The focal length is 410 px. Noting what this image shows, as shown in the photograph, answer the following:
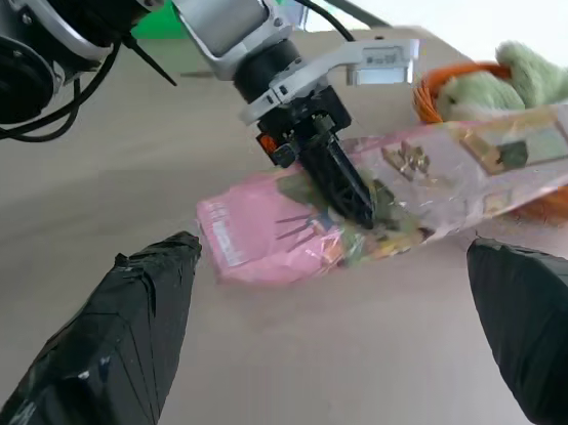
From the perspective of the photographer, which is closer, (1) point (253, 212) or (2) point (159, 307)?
(2) point (159, 307)

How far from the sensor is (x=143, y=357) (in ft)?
0.222

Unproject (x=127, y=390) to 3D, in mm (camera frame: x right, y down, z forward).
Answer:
(-24, 28, 63)

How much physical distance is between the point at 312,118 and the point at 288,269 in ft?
0.311

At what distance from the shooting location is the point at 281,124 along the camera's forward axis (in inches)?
9.75

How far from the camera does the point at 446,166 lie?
0.271 meters

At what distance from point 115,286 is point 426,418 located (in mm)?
238

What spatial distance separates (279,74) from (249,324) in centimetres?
16.2

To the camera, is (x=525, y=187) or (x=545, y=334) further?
(x=525, y=187)

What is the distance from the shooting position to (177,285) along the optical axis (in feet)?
0.284

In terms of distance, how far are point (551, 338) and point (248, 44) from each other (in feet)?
0.709

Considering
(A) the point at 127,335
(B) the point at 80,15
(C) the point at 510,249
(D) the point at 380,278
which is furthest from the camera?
(D) the point at 380,278

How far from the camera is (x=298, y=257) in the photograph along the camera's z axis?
25.3 cm

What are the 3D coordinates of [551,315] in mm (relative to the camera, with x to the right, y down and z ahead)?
(46, 18, 68)

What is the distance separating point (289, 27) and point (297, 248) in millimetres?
132

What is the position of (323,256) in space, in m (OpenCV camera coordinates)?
(0.025, 0.028, 0.257)

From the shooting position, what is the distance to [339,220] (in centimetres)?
26.0

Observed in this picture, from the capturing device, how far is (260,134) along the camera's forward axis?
0.262m

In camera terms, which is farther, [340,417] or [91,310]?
[340,417]

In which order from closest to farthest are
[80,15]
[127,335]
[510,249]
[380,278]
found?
1. [127,335]
2. [510,249]
3. [80,15]
4. [380,278]

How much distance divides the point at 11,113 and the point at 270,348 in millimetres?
217

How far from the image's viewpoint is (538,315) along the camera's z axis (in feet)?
0.232

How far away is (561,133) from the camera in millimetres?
273
